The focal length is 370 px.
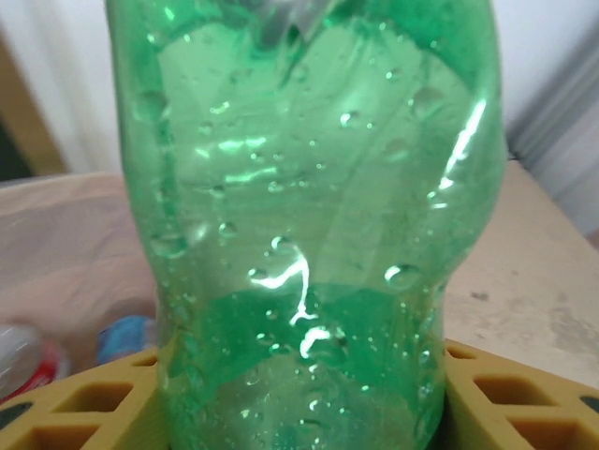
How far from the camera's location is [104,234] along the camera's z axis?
308 millimetres

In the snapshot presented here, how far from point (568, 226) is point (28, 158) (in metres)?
0.995

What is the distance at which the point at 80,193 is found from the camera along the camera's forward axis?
0.868ft

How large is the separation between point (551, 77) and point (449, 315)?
2.002 feet

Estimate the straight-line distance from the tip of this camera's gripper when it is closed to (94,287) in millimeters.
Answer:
331

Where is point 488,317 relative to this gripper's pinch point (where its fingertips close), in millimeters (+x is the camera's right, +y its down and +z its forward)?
(316, 122, 503)

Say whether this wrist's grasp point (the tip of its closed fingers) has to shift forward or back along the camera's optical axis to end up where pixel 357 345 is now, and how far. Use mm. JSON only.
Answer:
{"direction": "back", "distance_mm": 45}

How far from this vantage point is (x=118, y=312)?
1.332 ft

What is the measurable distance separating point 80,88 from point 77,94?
0.033ft

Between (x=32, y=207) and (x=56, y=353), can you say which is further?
(x=56, y=353)

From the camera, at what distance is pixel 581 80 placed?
0.741 meters

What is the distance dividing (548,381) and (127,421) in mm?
77

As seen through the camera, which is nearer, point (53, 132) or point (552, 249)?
point (53, 132)

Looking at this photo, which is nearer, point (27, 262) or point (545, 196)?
point (27, 262)

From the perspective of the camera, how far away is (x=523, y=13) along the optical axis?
0.636 m

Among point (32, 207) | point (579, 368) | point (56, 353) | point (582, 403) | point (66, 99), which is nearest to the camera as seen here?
point (582, 403)

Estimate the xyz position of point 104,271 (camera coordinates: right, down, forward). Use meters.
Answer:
(-0.182, 0.046, 0.346)

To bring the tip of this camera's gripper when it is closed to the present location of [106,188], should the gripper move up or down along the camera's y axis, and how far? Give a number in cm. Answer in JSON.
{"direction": "up", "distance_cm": 5.9}

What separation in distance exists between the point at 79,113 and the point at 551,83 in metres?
0.941

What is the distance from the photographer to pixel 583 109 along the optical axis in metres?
0.759

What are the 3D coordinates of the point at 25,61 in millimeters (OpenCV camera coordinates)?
(-325, -194, 435)

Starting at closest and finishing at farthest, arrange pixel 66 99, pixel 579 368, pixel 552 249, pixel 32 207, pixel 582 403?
pixel 582 403 < pixel 32 207 < pixel 66 99 < pixel 579 368 < pixel 552 249

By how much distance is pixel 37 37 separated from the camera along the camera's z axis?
419mm

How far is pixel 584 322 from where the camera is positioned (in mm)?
621

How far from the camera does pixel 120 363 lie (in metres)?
0.079

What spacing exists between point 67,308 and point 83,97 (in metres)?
0.301

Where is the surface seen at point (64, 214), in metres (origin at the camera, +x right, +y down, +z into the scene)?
(-0.174, -0.006, 0.272)
